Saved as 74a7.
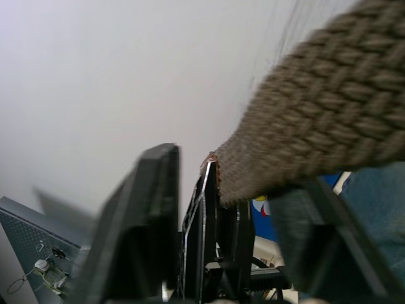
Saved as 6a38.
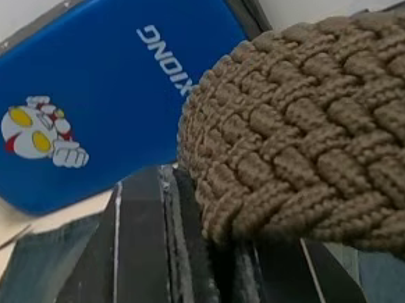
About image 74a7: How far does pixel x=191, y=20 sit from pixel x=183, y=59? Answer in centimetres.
~9.0cm
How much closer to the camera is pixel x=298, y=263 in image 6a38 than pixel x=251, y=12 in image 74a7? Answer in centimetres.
46.2cm
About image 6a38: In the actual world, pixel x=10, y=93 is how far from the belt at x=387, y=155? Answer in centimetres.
~55.4cm
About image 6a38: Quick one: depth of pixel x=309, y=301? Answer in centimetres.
~6.3cm
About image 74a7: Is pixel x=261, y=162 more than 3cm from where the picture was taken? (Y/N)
Y
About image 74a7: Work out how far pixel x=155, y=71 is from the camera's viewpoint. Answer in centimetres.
~66.4cm
